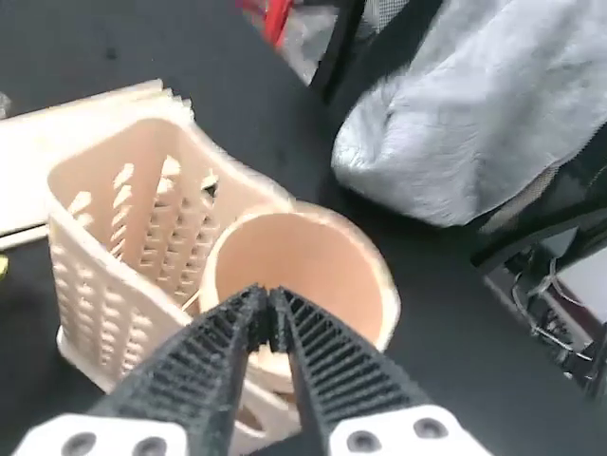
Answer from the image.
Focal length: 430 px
Along the viewing direction, how far away is the spot at column 587, row 198? I need it in m. A rough figure will do. Answer in a sentence.
Answer: The depth is 0.53 meters.
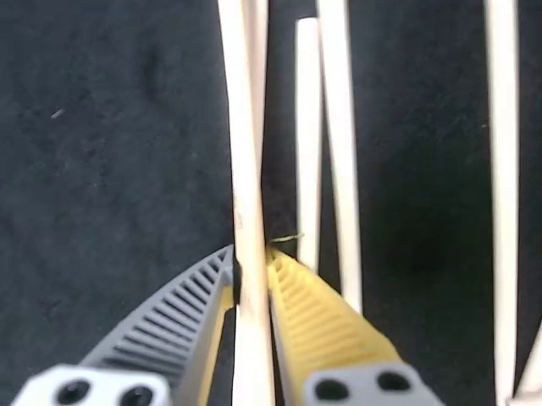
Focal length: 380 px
Along the viewing direction, how far away is the spot at column 193, row 16? I need it in m. A rough figure will do. Answer in a sentence.
Answer: The depth is 0.11 meters.
